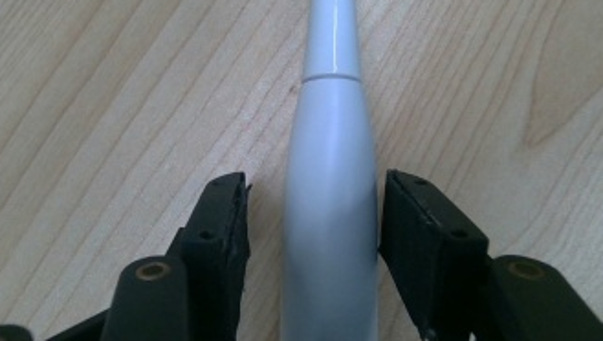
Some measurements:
larger camera distance pixel (15, 2) or pixel (297, 193): Pixel (15, 2)
est. distance pixel (250, 255) to pixel (99, 10): 9.0 centimetres
pixel (484, 52) range from camera: 11.8 centimetres
range to pixel (312, 310): 9.6 centimetres
depth at pixel (250, 255): 11.6 centimetres
depth to pixel (99, 10): 12.2 centimetres
pixel (484, 52)–pixel (312, 310) distance: 8.7 centimetres
depth at pixel (349, 79): 10.2 centimetres
